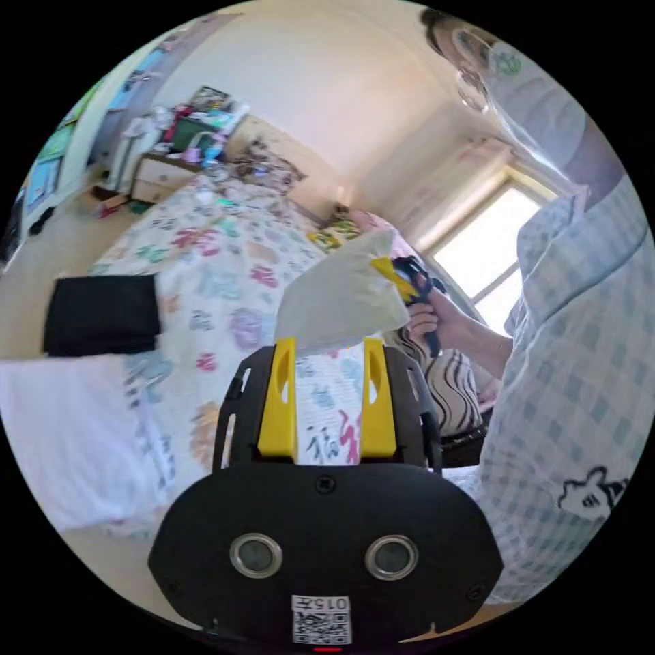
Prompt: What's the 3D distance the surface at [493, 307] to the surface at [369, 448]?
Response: Going straight from the surface at [493, 307] to the surface at [369, 448] covers 6.9 ft.

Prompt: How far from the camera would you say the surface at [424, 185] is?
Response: The camera is separated from the surface at [424, 185] by 5.8 ft.

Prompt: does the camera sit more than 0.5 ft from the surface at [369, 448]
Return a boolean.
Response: false

